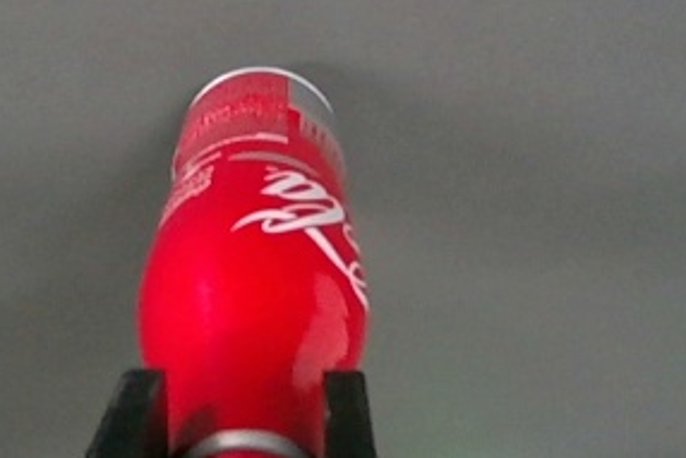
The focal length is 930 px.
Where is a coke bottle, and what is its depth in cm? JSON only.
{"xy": [253, 293], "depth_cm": 18.0}
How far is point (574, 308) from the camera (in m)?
0.340
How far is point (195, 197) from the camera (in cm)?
21.5
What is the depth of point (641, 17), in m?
0.307
